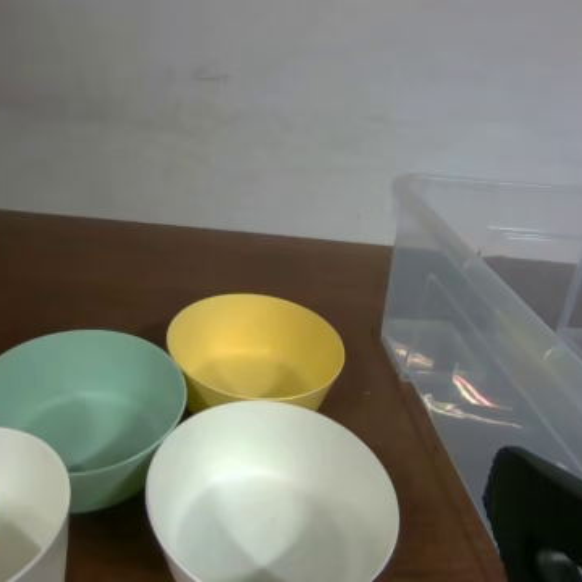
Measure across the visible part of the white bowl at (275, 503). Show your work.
Physical size ≈ 11.6 cm
Edges: (146, 491), (393, 491)
Apparent size = 393 − 146 = 247 px
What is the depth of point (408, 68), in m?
0.54
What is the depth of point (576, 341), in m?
0.48
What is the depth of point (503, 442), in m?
0.27
